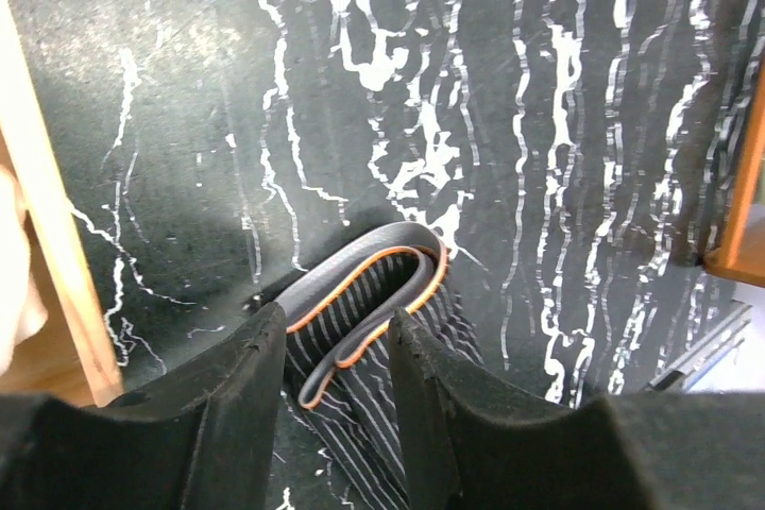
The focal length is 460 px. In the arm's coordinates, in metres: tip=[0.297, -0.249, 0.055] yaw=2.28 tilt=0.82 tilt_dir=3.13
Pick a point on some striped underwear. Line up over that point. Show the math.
Striped underwear: at (386, 275)
Going straight down, the gripper lands at: (277, 280)
Gap right in the picture ≈ 0.041 m
Gap up in the picture ≈ -0.002 m
Picture right, in the arm's axes = (cos(yaw), sin(yaw)) = (cos(2.28), sin(2.28)) = (-0.651, 0.759)
Picture up, in the arm's axes = (-sin(yaw), cos(yaw)) = (-0.759, -0.651)
Move = gap right · picture right + gap up · picture up = 0.041 · (-0.651, 0.759) + (-0.002) · (-0.759, -0.651) = (-0.025, 0.032) m
Target = tip + move = (0.297, -0.249) + (-0.025, 0.032) = (0.272, -0.217) m
Length of the move = √((-0.025)² + 0.032²) = 0.041 m
Lined up to begin with (within 0.02 m)? 0.041 ≥ 0.02, so no
